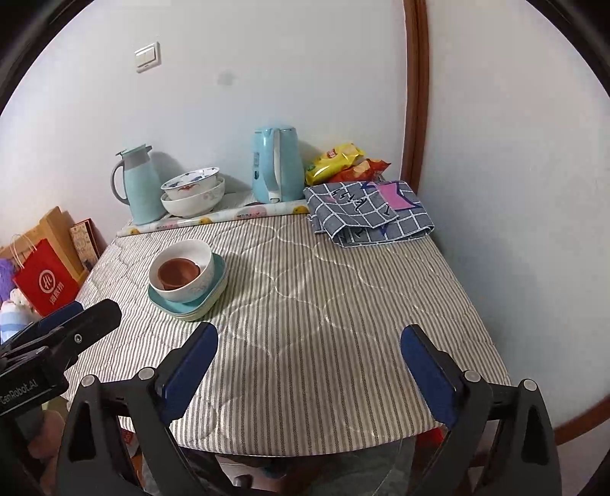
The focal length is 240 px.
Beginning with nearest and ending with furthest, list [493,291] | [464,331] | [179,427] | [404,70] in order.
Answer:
1. [179,427]
2. [464,331]
3. [493,291]
4. [404,70]

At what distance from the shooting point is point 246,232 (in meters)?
0.53

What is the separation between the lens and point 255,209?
0.56m

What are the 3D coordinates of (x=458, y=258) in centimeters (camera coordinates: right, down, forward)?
(40.9, -0.5, 55.2)

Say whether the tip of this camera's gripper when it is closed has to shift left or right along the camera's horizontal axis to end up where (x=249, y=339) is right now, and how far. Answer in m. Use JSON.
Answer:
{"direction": "left", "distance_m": 0.089}

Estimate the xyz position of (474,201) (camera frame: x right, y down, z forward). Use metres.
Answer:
(0.397, -0.141, 0.452)

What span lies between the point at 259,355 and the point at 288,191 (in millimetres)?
416

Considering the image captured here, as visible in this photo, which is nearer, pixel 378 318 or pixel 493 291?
pixel 378 318

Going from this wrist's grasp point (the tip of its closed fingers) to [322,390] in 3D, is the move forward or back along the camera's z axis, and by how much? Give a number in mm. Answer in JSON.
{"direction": "forward", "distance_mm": 137}

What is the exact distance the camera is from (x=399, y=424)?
0.22m

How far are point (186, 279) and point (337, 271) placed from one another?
10.50 inches

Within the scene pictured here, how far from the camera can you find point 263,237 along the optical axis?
51.4cm

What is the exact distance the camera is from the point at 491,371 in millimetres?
249

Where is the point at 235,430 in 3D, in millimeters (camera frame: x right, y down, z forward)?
(-91, 209, 222)

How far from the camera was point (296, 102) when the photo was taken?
0.57 meters

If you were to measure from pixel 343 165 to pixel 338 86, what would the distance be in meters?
0.25

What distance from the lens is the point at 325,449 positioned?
20.8cm

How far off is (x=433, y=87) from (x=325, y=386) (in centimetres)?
76.7

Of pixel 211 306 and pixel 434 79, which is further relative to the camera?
pixel 434 79

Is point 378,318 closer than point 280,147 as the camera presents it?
Yes

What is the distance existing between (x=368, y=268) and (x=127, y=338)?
469 mm

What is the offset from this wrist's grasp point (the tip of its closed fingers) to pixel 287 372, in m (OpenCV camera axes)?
(-0.031, 0.112, 0.158)

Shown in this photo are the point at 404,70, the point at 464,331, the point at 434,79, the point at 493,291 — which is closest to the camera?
the point at 464,331

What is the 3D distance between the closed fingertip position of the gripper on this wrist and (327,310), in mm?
239

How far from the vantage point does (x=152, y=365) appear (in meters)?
0.28

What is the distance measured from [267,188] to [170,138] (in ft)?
1.29

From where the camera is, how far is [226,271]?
381 mm
